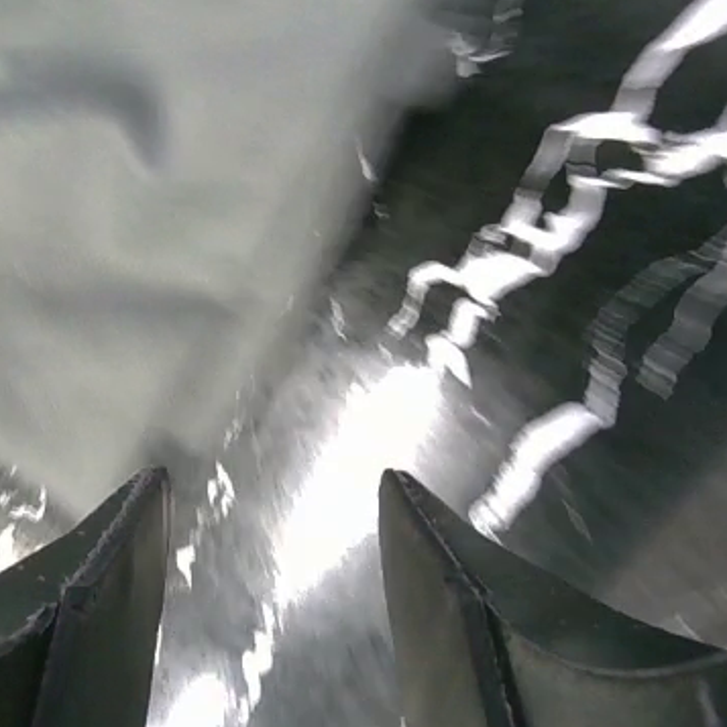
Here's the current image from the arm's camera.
Is the gripper more to the left than the grey cloth @ (53,170) is? Answer yes or no.
No.
What's the distance to the grey cloth @ (53,170) from the camera position, in mm?
216 millimeters.
